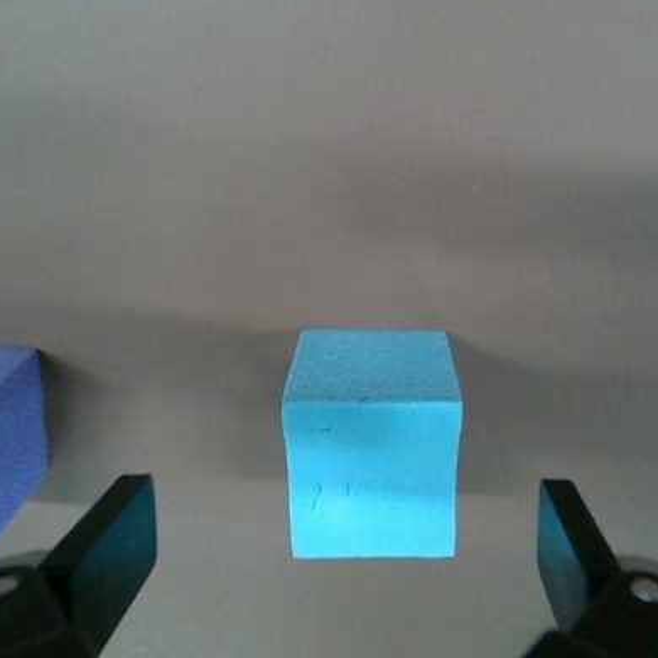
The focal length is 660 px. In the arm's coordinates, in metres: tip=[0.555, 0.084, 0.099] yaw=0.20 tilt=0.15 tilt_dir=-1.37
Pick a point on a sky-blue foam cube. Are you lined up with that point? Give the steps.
Sky-blue foam cube: at (370, 441)
Spot straight below the gripper: (361, 393)
Gap right in the image ≈ 0.002 m
Gap up in the image ≈ -0.014 m
Image right, in the arm's axes = (cos(yaw), sin(yaw)) = (cos(0.20), sin(0.20)) = (0.980, 0.199)
Image up, in the arm's axes = (-sin(yaw), cos(yaw)) = (-0.199, 0.980)
Move = gap right × image right + gap up × image up = 0.002 × (0.980, 0.199) + (-0.014) × (-0.199, 0.980) = (0.005, -0.013) m
New position = tip + move = (0.555, 0.084) + (0.005, -0.013) = (0.560, 0.071) m
Distance to move = √(0.005² + (-0.013)²) = 0.014 m
Lined up (within 0.02 m)? 0.014 < 0.02, so yes
